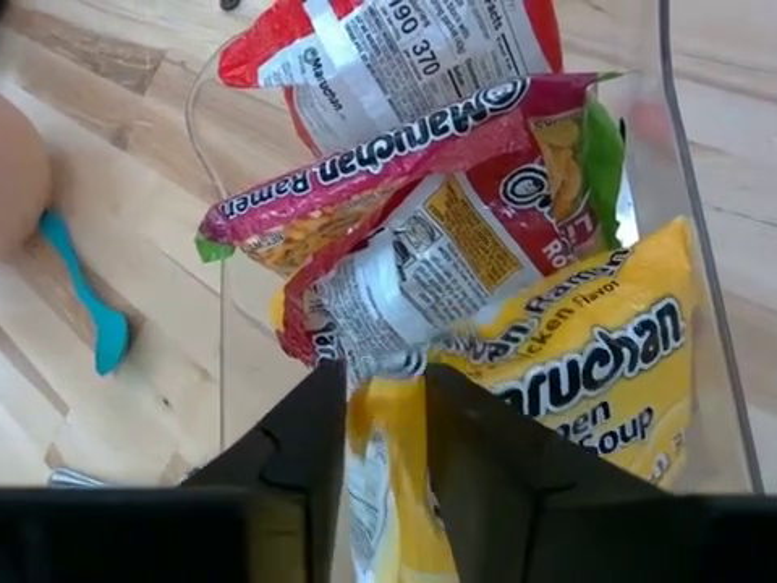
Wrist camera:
Measured against the claw, the yellow ramen packet seen at x=580, y=350 lies right.
The remaining forward travel before the fingers are even with the yellow ramen packet seen at x=580, y=350 is 1.4 centimeters.
